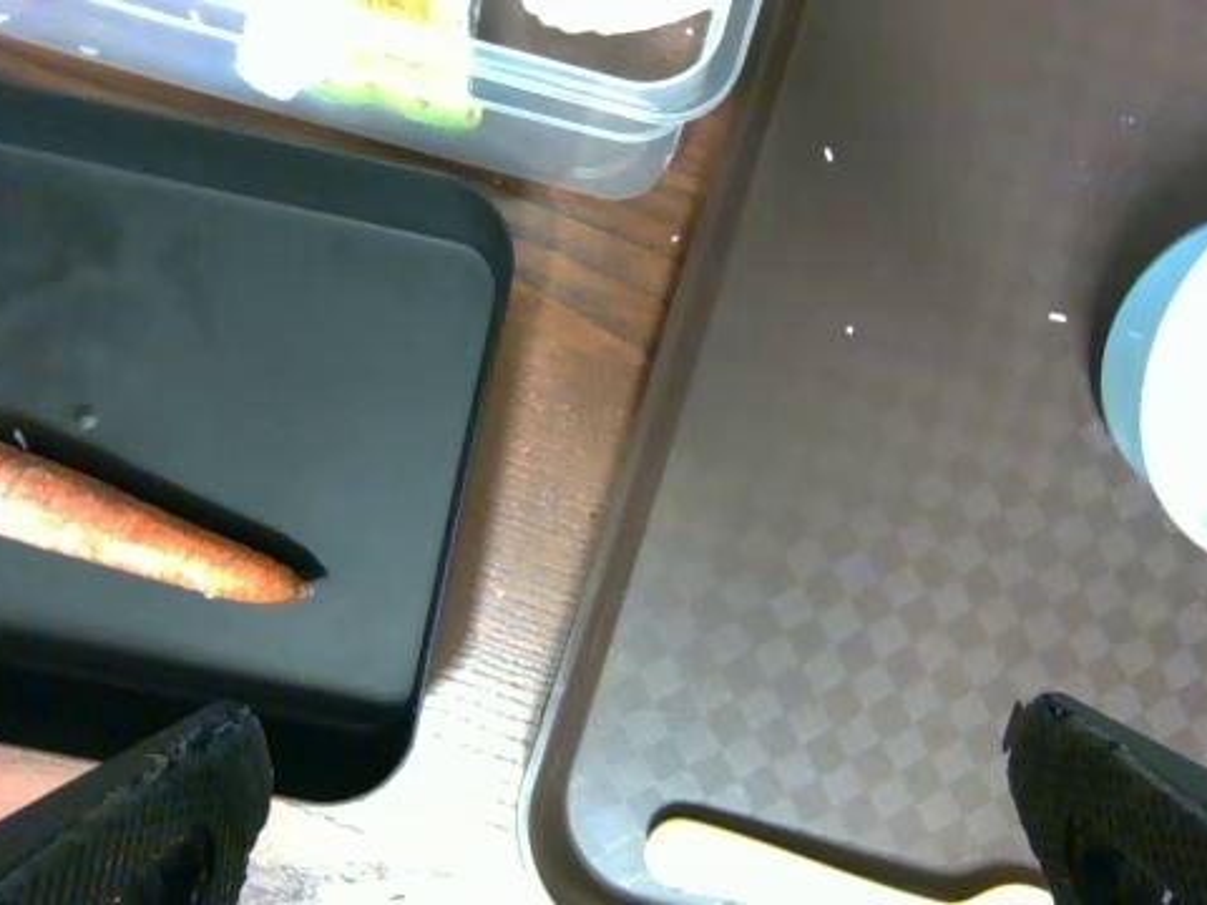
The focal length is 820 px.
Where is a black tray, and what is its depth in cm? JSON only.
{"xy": [232, 287], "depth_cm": 27.6}
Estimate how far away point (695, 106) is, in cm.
18.9
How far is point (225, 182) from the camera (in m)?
0.274
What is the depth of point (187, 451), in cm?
27.4
